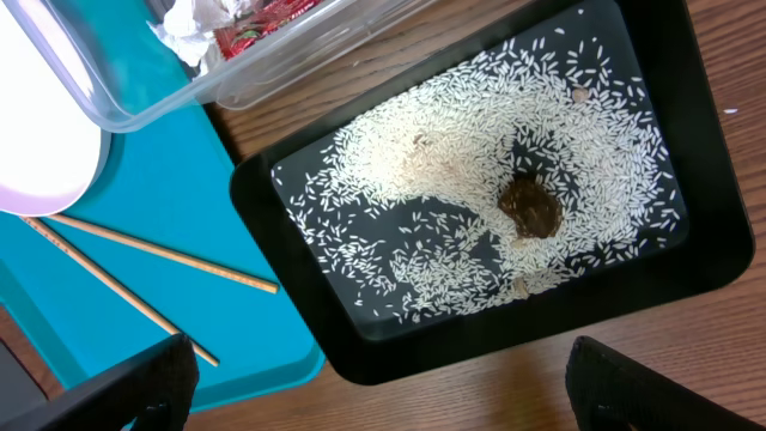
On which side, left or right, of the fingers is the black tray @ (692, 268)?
Looks like right.

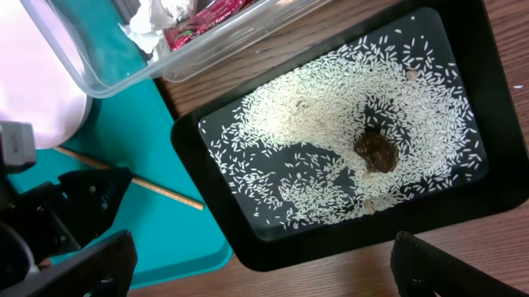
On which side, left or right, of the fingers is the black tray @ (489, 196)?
Looks like right.

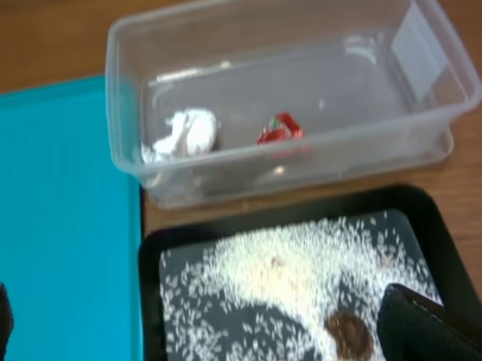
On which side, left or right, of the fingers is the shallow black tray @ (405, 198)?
Looks like right.

